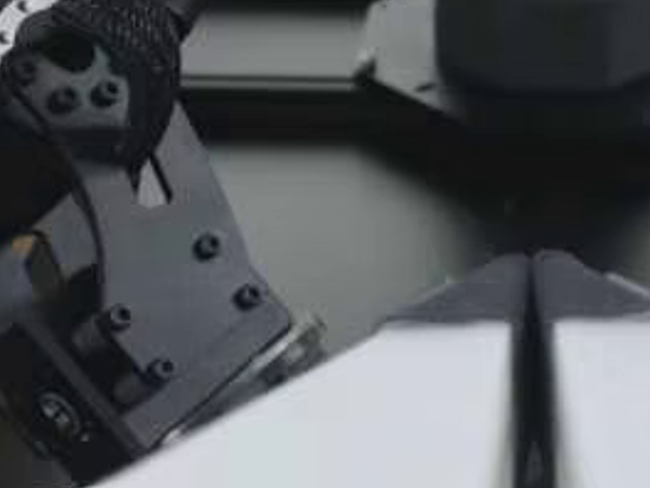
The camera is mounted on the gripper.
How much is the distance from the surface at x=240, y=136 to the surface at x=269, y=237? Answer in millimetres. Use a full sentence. The real-world distance between the surface at x=240, y=136 and the surface at x=269, y=237 is approximately 98 mm.
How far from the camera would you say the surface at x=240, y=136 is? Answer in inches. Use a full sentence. In camera coordinates, the surface at x=240, y=136 has a depth of 30.6 in.
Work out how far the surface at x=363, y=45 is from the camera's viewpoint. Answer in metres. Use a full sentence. Looking through the camera, the surface at x=363, y=45 is about 0.801 m away.
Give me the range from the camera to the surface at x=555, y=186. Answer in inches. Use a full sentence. The z-distance from the camera to the surface at x=555, y=186 is 28.3 in.
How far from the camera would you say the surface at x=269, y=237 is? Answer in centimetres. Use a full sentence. The estimated depth of the surface at x=269, y=237 from the camera is 69.4 cm.
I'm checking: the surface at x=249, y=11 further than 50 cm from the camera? yep
